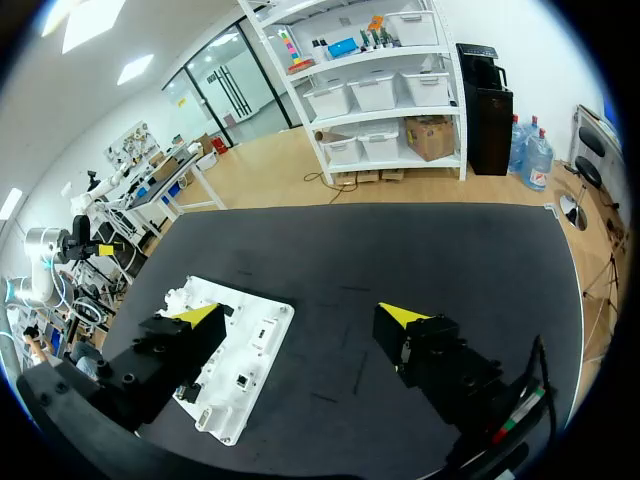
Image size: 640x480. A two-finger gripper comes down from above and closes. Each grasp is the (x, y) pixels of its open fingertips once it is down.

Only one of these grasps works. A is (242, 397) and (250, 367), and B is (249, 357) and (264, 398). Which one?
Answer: A

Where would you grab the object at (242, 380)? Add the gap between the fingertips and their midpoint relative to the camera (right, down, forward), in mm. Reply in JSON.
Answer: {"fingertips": [[247, 402], [248, 363]], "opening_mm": 61, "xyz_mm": [-85, 207, 234]}

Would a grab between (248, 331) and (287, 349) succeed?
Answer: Yes

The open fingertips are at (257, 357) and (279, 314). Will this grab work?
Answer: Yes

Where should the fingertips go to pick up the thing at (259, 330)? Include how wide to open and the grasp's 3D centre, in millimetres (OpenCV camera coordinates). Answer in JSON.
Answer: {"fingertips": [[259, 359], [276, 314]], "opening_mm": 74, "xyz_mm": [-59, 147, 276]}

